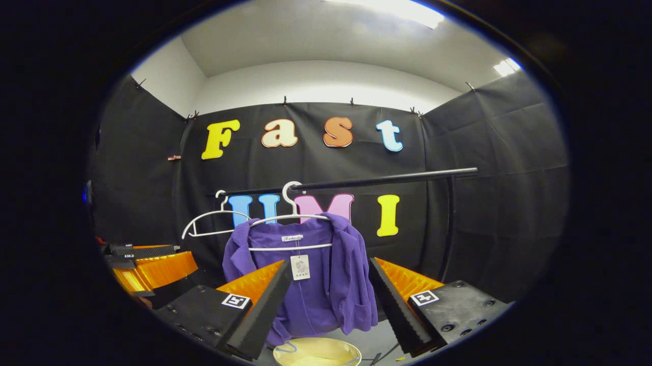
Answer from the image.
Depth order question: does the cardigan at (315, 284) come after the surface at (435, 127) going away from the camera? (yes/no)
no
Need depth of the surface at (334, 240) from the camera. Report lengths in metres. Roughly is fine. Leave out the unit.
0.38
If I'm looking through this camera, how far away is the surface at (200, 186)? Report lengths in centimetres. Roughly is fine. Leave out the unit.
79
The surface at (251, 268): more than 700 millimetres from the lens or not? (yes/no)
no
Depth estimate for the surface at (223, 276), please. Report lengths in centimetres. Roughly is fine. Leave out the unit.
77
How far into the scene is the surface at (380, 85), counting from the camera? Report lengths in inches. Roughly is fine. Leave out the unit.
56
